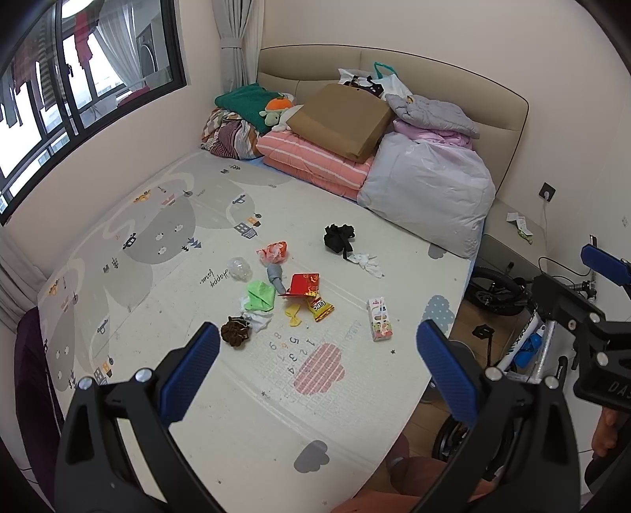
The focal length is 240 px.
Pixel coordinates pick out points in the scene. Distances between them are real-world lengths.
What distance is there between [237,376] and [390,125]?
1.054 m

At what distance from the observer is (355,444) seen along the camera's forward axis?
465 millimetres

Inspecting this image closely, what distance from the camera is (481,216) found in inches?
28.95

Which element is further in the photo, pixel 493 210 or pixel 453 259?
pixel 493 210

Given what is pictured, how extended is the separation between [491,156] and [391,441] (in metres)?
1.218

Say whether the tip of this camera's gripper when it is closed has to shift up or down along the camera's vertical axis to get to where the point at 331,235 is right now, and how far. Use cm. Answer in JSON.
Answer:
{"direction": "up", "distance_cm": 10.3}

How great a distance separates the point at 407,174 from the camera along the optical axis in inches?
30.24

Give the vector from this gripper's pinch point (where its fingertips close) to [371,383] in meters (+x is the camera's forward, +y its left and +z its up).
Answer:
(0.439, -0.146, -0.305)

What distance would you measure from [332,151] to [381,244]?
0.429 meters

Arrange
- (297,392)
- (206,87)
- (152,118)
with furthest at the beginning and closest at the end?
(206,87) → (152,118) → (297,392)

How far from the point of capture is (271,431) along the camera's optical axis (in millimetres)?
488

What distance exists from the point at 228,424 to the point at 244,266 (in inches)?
19.22

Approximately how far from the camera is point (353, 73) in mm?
995

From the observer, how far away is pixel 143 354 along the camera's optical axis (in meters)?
0.585

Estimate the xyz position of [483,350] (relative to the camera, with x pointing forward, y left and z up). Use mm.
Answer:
(1038, -929, -526)

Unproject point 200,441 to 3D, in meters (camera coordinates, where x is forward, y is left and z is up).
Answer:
(0.447, 0.313, -0.496)

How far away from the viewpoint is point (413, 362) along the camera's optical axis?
0.597 metres

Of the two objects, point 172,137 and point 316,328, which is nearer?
point 316,328

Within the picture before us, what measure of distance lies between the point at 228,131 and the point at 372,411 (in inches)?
56.78

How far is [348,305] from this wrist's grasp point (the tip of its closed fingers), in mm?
607

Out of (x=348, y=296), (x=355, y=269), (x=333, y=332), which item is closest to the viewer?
(x=333, y=332)

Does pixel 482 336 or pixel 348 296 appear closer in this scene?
pixel 348 296

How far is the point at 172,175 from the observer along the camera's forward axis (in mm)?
1244

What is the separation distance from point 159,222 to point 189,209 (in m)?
0.170

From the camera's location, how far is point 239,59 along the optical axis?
116.3cm

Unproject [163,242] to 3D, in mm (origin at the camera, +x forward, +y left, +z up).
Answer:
(883, 655, 55)

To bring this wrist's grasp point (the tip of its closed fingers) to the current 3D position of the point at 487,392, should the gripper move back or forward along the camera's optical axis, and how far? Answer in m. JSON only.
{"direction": "back", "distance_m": 0.070}
